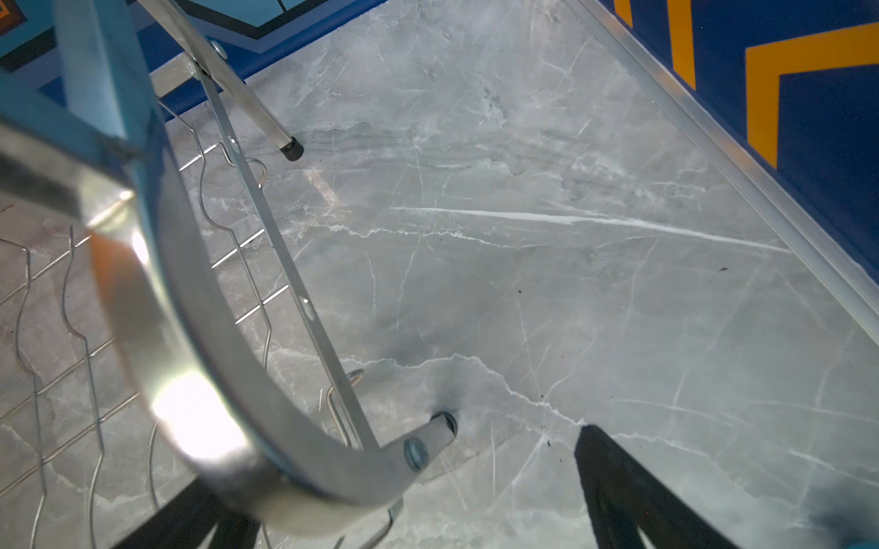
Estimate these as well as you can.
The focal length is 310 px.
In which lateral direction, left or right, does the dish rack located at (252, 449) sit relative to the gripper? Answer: Left
